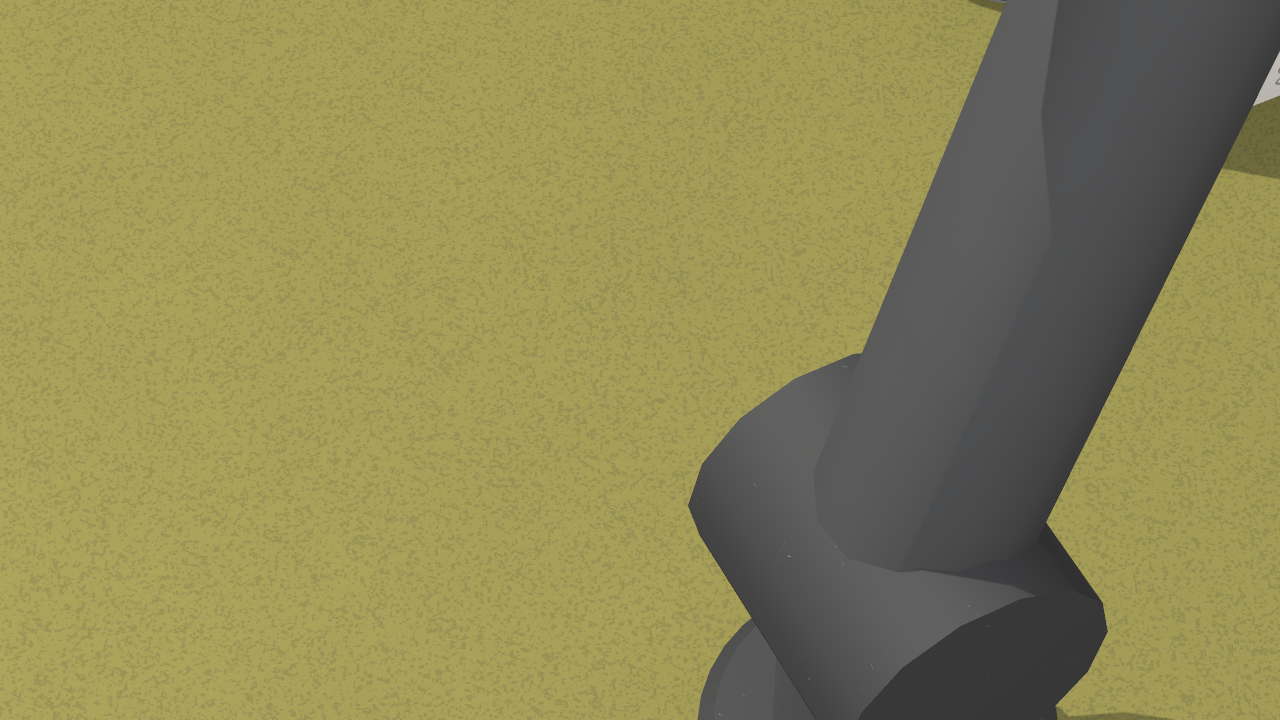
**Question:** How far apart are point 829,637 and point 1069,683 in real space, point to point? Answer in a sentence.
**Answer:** My estimate is 64 mm.

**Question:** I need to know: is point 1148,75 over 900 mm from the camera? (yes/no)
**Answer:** no

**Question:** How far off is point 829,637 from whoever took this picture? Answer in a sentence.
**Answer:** It's 704 mm away.

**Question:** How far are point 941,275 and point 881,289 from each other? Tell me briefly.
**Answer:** Close to 258 mm.

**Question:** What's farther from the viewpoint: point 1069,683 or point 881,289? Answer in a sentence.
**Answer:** My answer is point 881,289.

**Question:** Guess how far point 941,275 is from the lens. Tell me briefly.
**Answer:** Approximately 649 mm.

